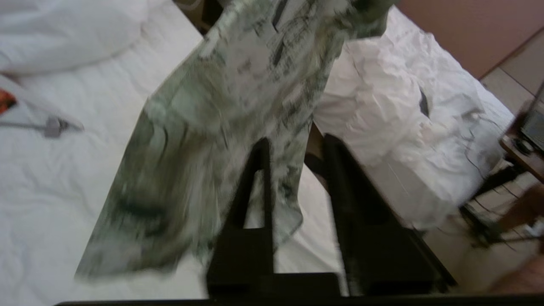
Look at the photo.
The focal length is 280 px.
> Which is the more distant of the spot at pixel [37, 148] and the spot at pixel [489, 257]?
The spot at pixel [489, 257] is further.
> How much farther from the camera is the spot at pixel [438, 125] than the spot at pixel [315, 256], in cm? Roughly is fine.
Around 44 centimetres, I think.
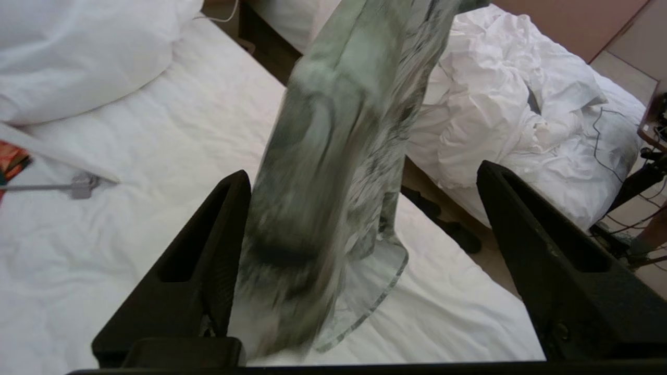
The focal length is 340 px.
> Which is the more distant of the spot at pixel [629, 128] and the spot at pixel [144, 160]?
The spot at pixel [629, 128] is further.
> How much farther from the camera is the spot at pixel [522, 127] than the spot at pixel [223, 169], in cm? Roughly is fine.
Around 31 centimetres, I think.
